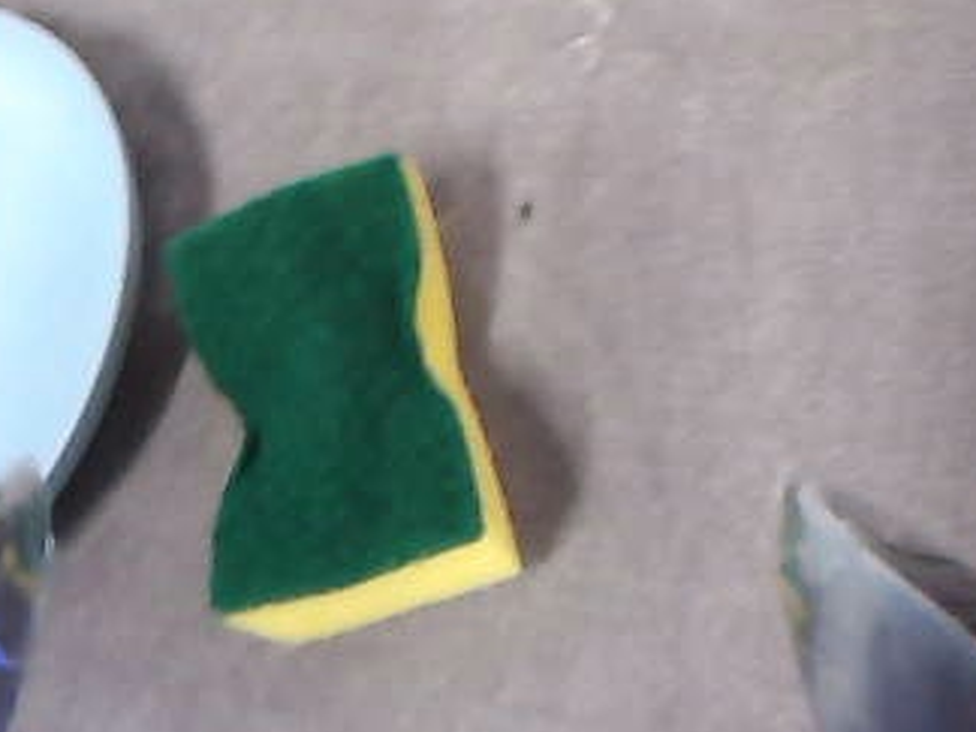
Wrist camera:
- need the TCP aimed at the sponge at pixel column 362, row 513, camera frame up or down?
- In my own camera frame, to point at the sponge I have to go down.
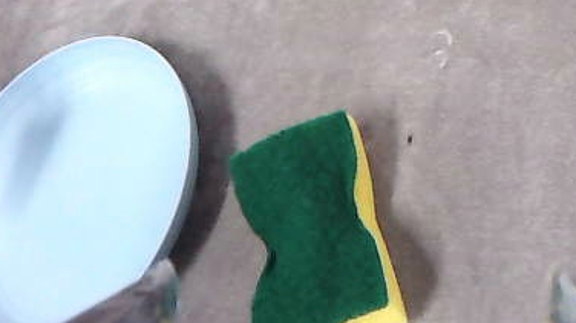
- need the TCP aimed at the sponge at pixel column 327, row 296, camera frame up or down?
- In my own camera frame, to point at the sponge I have to go down.
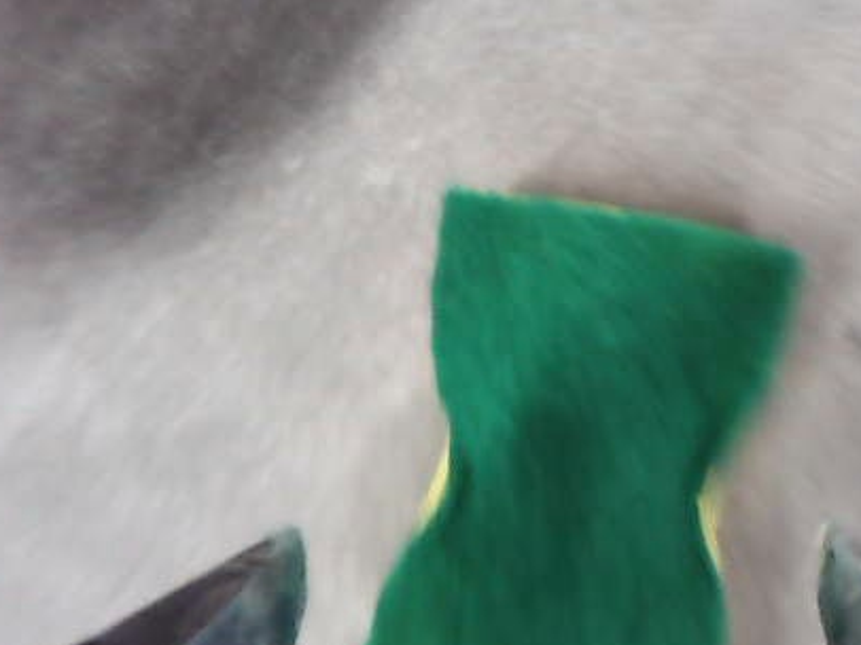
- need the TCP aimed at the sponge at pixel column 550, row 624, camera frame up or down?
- In my own camera frame, to point at the sponge I have to go down.
